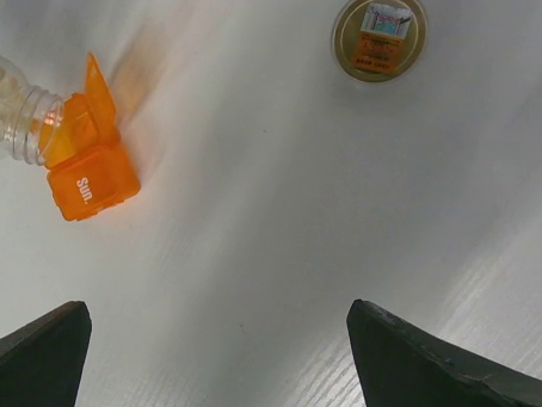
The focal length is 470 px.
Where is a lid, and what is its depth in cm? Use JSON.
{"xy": [379, 31], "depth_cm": 19.1}
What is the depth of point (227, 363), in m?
0.256
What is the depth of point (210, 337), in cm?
25.7
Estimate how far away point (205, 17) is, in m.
0.229
